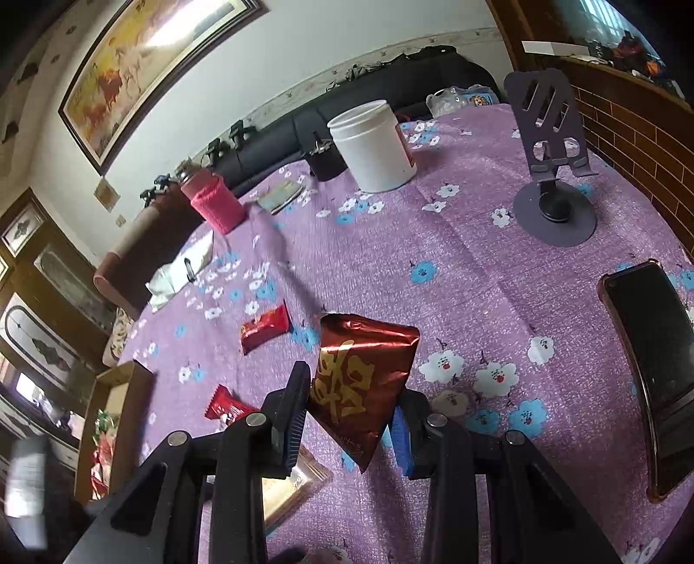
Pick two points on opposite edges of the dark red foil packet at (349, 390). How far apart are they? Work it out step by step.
True size ≈ 3.2 cm
Edges: (311, 382), (397, 401)
Size in pixels = √((397 - 311)² + (401 - 382)²) = 88 px
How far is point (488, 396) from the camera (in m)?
0.130
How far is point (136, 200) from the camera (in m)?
1.665
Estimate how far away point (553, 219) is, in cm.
16.6
